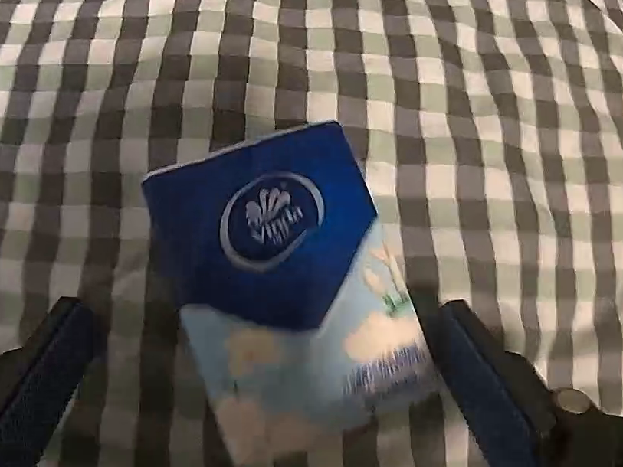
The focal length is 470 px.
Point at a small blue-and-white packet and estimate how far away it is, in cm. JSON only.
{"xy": [302, 328], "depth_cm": 10.1}
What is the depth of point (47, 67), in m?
0.153
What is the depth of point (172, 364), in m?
0.116
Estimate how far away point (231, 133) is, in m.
0.141
